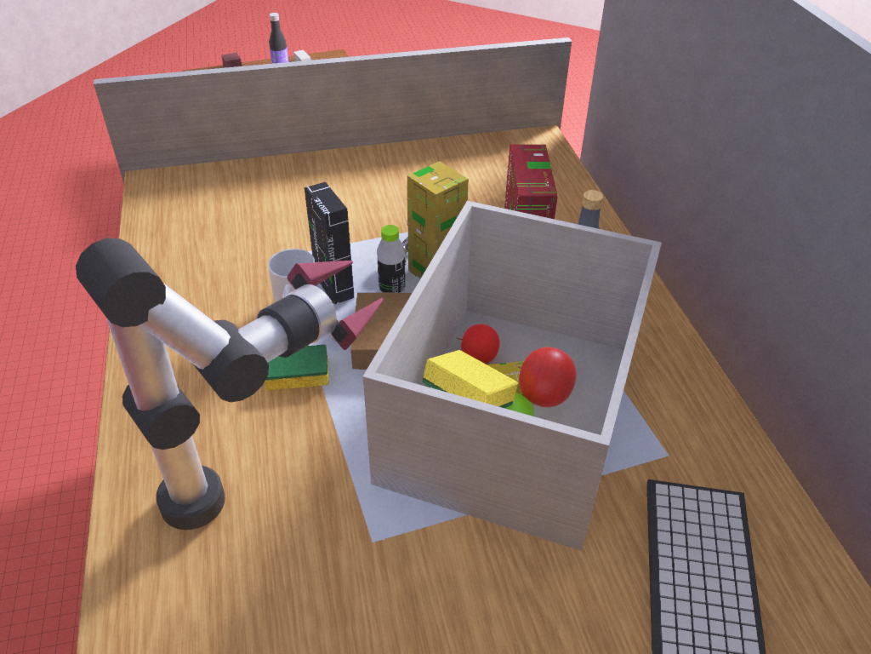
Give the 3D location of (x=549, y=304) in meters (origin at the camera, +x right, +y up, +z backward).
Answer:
(0.187, 0.037, -1.295)

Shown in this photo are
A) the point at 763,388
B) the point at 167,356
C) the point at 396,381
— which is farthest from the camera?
the point at 763,388

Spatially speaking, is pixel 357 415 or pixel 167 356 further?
pixel 357 415

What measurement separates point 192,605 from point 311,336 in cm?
36.4

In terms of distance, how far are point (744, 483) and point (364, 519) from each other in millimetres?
535

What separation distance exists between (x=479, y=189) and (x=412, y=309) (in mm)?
669

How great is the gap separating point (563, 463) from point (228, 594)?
44.7cm

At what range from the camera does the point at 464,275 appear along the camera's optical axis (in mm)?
1290

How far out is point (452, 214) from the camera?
132.8cm

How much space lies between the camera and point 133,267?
783 millimetres

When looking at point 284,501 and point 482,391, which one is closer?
point 482,391

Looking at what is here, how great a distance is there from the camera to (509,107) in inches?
70.55

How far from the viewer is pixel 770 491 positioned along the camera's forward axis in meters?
1.106

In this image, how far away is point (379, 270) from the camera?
135.6cm

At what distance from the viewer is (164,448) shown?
93.5 centimetres

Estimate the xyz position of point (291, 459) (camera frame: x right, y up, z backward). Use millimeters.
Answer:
(-207, -190, -1138)

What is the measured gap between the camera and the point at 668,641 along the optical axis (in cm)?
93.2
